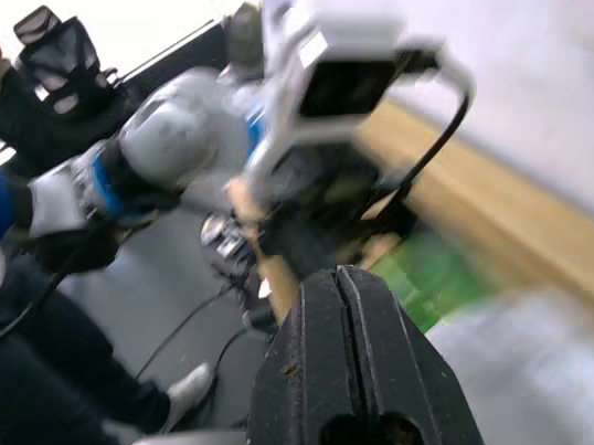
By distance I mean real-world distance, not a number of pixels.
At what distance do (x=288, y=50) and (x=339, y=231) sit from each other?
0.08 m

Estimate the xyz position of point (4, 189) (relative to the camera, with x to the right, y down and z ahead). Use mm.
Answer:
(-199, -22, 291)

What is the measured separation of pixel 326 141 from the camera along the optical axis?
0.666ft

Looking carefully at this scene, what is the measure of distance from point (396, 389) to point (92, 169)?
0.994ft

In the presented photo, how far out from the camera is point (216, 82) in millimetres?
275

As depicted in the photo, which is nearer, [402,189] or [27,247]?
[402,189]

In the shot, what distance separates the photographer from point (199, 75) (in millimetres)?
277

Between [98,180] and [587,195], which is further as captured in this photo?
[587,195]

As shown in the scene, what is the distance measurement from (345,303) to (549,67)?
14.54 inches

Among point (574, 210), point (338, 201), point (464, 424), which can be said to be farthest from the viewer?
point (574, 210)

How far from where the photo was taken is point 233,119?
0.27 meters

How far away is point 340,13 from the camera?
0.17 m

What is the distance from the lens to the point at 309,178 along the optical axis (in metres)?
0.19

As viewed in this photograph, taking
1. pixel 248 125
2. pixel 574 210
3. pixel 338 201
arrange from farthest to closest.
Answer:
pixel 574 210, pixel 248 125, pixel 338 201

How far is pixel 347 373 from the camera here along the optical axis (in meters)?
0.06

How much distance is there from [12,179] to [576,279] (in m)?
0.43

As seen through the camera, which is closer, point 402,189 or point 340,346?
point 340,346

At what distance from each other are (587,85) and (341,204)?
0.840 ft

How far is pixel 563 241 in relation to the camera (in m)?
0.36

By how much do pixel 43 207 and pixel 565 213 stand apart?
1.410 feet

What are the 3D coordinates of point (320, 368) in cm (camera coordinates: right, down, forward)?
(0.4, 2.2, 6.3)

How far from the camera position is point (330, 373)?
0.06 m

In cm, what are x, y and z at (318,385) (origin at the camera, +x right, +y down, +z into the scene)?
(0.3, 2.3, 6.0)
